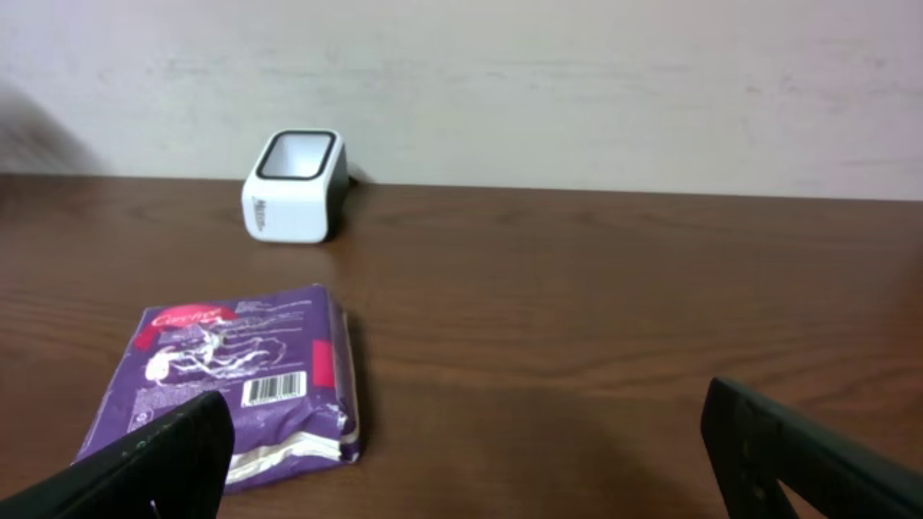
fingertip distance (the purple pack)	0.208 m
